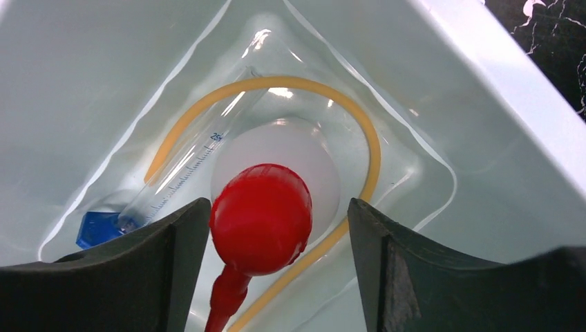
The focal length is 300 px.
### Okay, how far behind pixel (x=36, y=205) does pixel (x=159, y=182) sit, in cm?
7.2 cm.

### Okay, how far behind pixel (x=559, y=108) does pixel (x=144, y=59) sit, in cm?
6.9 cm.

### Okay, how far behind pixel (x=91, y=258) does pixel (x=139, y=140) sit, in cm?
13.2 cm.

